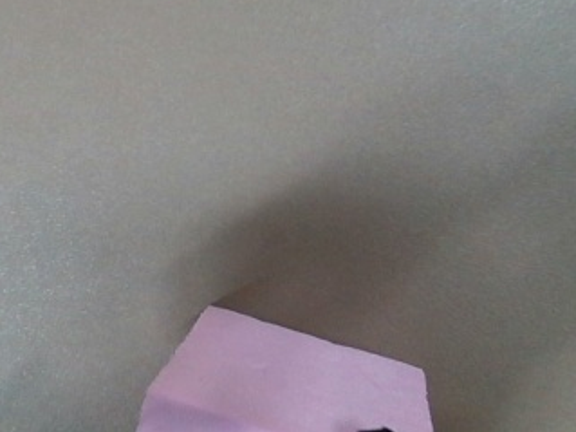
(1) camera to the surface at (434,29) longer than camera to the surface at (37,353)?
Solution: No.
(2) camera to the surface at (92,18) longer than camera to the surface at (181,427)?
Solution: Yes.
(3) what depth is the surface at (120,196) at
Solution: 0.205m.
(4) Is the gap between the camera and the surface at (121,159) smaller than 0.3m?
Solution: Yes.
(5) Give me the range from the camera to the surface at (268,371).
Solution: 0.180m.
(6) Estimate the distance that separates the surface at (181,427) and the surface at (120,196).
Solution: 0.077m.
